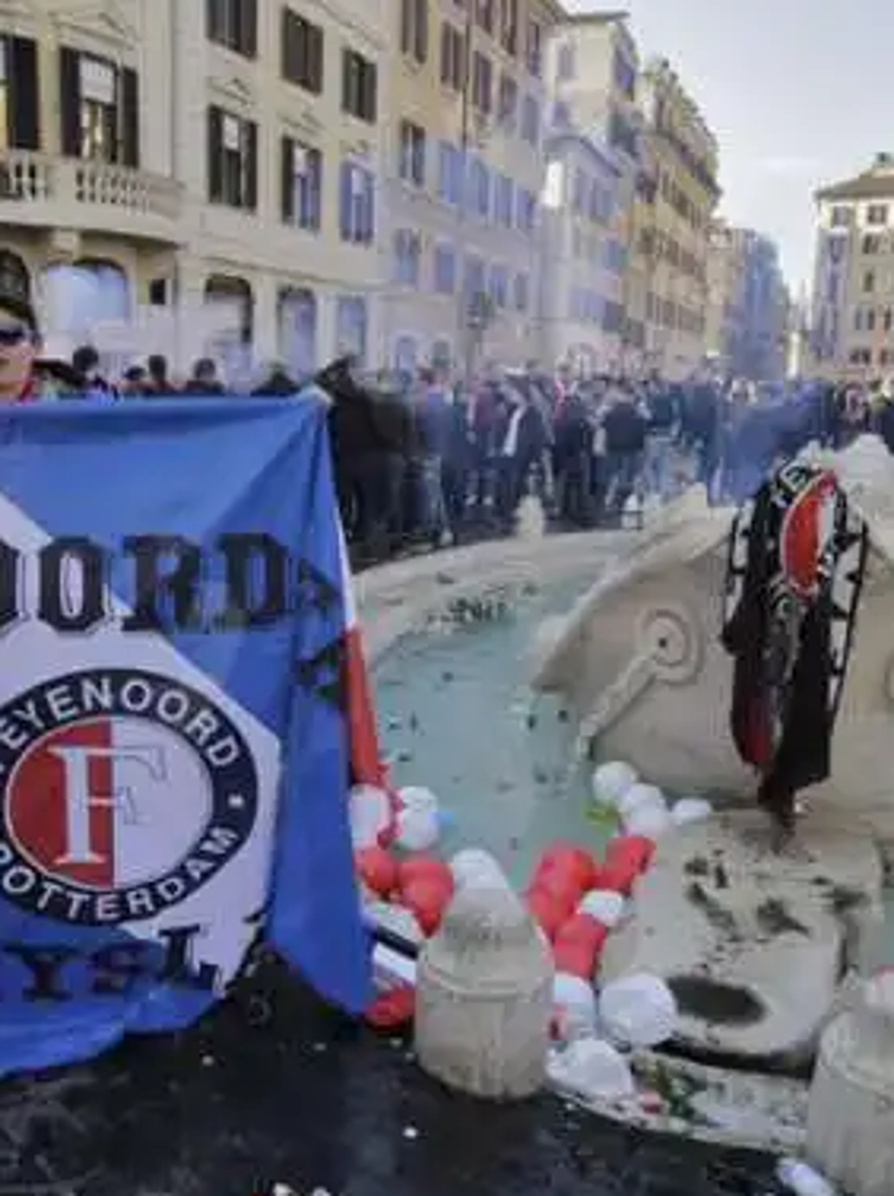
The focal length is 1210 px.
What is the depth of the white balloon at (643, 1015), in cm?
418.4
